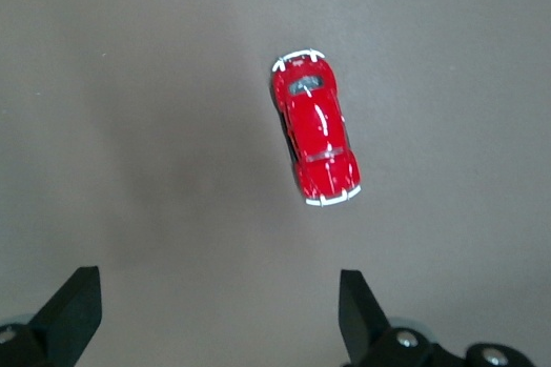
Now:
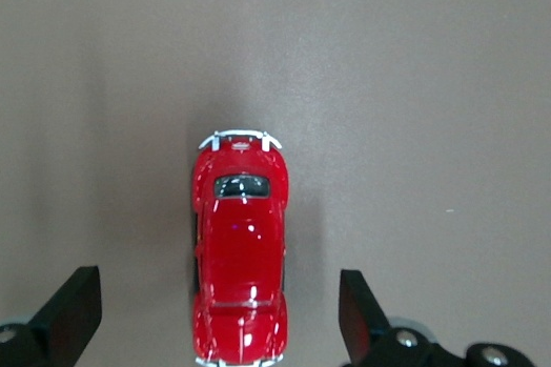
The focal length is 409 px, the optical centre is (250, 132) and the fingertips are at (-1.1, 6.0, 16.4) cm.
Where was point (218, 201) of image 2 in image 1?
[293, 100]
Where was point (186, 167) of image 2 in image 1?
[266, 85]
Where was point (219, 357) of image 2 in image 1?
[320, 193]
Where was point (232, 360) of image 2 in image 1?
[329, 193]
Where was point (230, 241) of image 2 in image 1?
[308, 120]
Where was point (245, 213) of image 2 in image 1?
[312, 102]
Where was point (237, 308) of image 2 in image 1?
[322, 160]
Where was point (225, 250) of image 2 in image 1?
[306, 127]
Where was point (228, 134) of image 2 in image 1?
[288, 57]
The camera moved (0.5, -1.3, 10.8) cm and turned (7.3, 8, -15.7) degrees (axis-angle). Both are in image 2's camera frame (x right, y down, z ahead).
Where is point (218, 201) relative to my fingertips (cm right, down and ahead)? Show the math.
Match in image 1: (293, 100)
Lens distortion: small
Corrected for the turn = (293, 100) rotated by (-7.3, -8, 15.7) degrees = (236, 157)
Disparity in y = 157 - 201 = -44 px
Pixels from centre = 157 - 132 = 25 px
Depth = (focal length * move down - pixels from centre * move ahead) / disparity = (409 * (-1.3) - 25 * 10.8) / (-44) = (-531.7 - 270) / (-44) = -801.7 / (-44) = 18.2 cm
Right of the camera = (x - centre x) * depth / focal length = (218 - 250) * 18.2 / 409 = -1.4 cm
Down from the camera = (y - centre y) * depth / focal length = (201 - 132) * 18.2 / 409 = 3.1 cm
Offset = (right, down, depth) - fingertips = (-1.4, 3.1, 18.2) - (-1.1, 6.0, 16.4) = (-0.3, -2.9, 1.8) cm
Between the fingers? no
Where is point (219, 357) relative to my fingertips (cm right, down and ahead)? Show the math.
Match in image 1: (320, 193)
Lens distortion: small
Corrected for the turn = (320, 193) rotated by (-7.3, -8, 15.7) degrees = (237, 255)
Disparity in y = 255 - 357 = -102 px
Pixels from centre = 255 - 132 = 123 px
Depth = (focal length * move down - pixels from centre * move ahead) / disparity = (409 * (-1.3) - 123 * 10.8) / (-102) = (-531.7 - 1328.4) / (-102) = -1860.1 / (-102) = 18.2 cm
Right of the camera = (x - centre x) * depth / focal length = (219 - 250) * 18.2 / 409 = -1.4 cm
Down from the camera = (y - centre y) * depth / focal length = (357 - 132) * 18.2 / 409 = 10.0 cm
Offset = (right, down, depth) - fingertips = (-1.4, 10.0, 18.2) - (-1.1, 6.0, 16.4) = (-0.3, 4.0, 1.8) cm
Between the fingers? no
